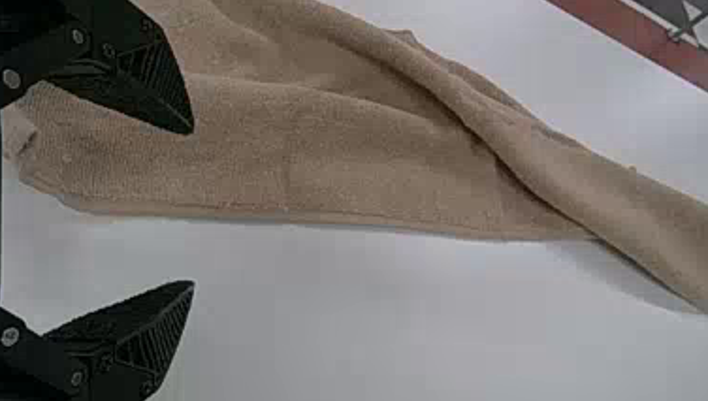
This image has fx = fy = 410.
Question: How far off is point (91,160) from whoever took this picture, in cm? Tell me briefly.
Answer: Along the camera's viewing axis, point (91,160) is 24.8 centimeters out.

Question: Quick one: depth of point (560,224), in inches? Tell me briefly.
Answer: Point (560,224) lies at roughly 15.5 inches from the camera.

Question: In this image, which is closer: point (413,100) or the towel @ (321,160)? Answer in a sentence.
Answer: In the depth comparison of point (413,100) and the towel @ (321,160), the closer one is the towel @ (321,160).

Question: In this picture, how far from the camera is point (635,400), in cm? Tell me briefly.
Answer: Looking through the camera, point (635,400) is about 34.3 centimeters away.

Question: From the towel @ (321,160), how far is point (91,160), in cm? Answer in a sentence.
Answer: The estimated distance from point (91,160) to the towel @ (321,160) is 15.3 centimeters.

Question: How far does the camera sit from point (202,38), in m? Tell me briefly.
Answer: Measured from the camera, point (202,38) is 0.316 meters away.

